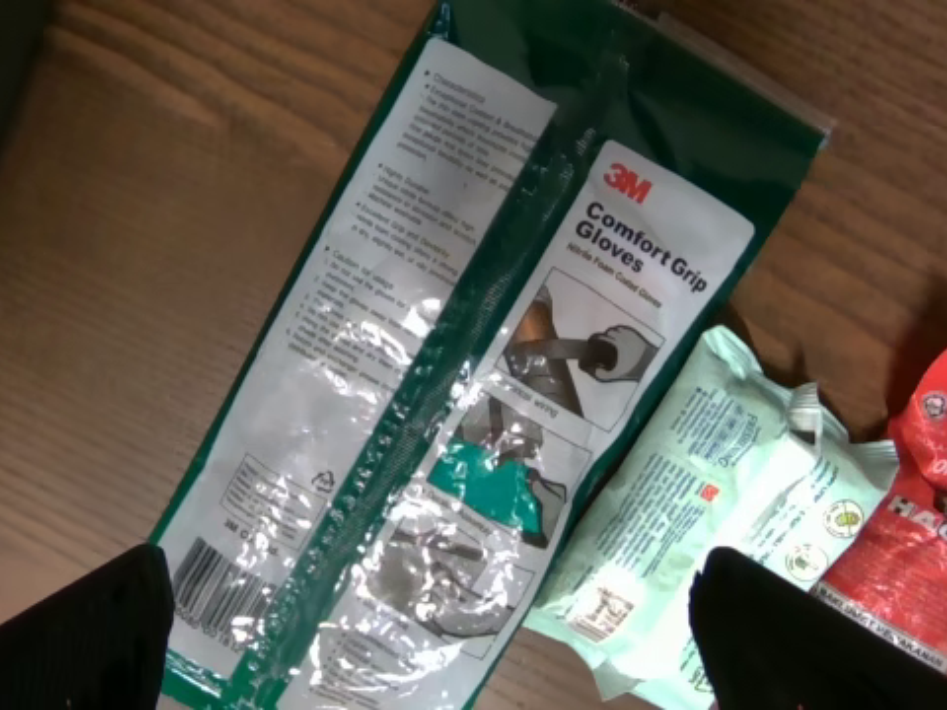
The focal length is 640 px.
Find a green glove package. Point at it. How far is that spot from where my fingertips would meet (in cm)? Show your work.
Where the fingertips would meet: at (420, 582), depth ~ 9.5 cm
Green glove package: at (569, 184), depth ~ 21.1 cm
Ahead = object depth - fingertip depth = 21.1 - 9.5 = 11.6 cm
Right of the fingertips ~ 4.8 cm
Down from the fingertips ~ -9.0 cm
Distance = sqrt(ahead**2 + right**2 + down**2) = sqrt(11.6**2 + 4.8**2 + (-9.0)**2) = 15.4 cm
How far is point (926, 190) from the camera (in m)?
0.222
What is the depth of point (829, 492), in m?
0.209
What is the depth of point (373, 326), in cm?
22.2
